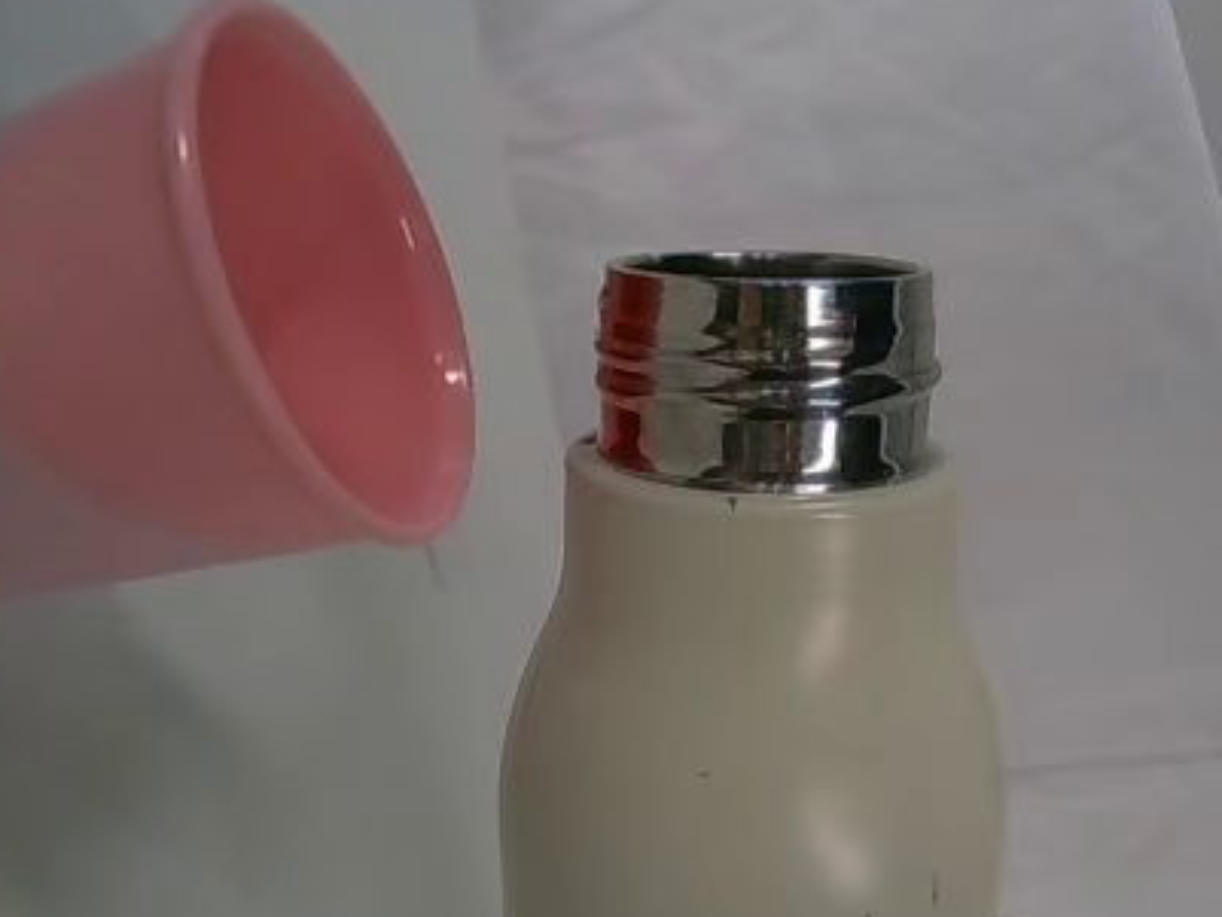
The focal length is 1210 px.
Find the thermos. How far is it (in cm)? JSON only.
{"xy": [751, 814], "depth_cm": 13.5}
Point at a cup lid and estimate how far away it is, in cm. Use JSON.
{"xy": [766, 388], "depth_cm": 12.6}
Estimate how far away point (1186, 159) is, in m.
0.548
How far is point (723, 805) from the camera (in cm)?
13.5
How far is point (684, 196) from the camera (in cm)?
59.5
